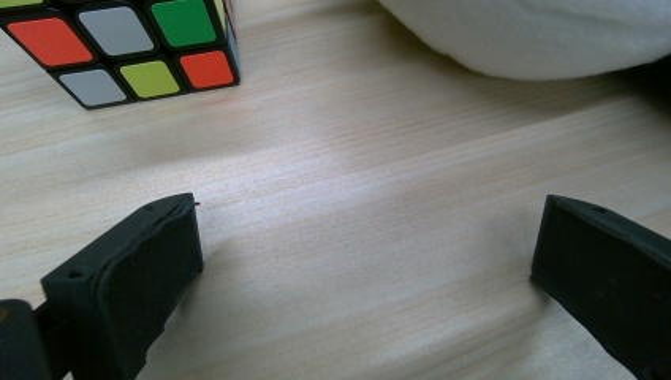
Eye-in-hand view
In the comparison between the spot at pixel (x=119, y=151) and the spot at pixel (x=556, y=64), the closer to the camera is the spot at pixel (x=556, y=64).
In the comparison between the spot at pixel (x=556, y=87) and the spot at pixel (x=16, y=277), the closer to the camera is the spot at pixel (x=16, y=277).
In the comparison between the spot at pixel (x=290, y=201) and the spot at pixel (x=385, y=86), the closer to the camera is the spot at pixel (x=290, y=201).
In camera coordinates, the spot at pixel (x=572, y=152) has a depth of 12 cm.
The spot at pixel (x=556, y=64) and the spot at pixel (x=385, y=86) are 5 cm apart.
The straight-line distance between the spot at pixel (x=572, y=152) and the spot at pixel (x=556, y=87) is 3 cm.
